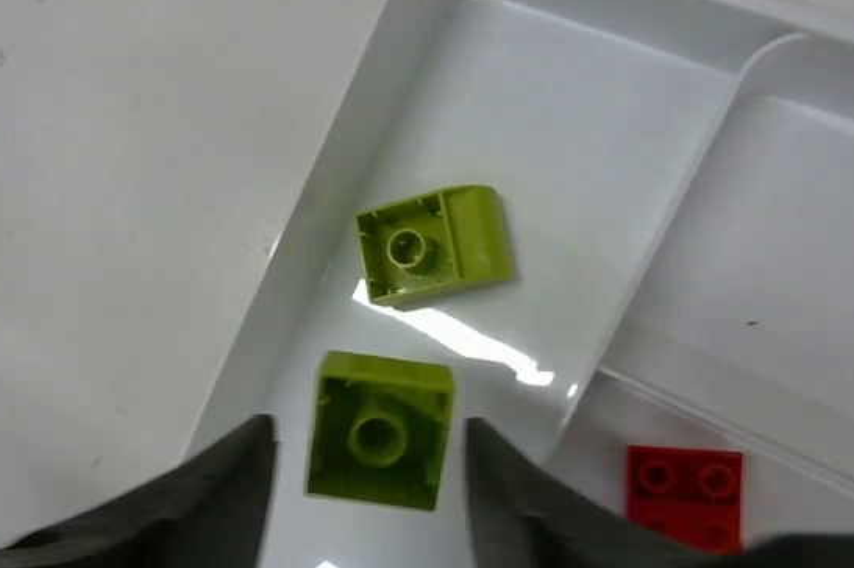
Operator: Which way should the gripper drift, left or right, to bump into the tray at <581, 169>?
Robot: Right
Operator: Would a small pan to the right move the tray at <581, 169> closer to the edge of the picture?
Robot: No
